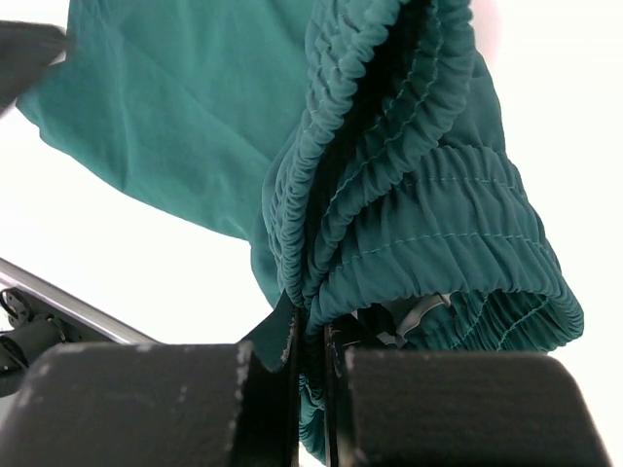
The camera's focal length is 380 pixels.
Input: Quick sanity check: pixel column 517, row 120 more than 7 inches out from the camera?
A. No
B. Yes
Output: B
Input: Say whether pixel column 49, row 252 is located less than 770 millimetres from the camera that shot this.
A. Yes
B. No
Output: A
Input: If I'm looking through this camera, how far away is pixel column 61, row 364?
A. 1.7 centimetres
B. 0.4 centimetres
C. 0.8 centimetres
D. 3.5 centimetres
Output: D
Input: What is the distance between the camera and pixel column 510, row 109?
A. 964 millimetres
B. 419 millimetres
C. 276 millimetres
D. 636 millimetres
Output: C
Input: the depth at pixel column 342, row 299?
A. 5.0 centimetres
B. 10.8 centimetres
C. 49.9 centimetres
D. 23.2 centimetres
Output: B
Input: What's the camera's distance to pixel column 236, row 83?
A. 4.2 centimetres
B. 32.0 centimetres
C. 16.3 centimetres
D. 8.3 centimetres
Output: B
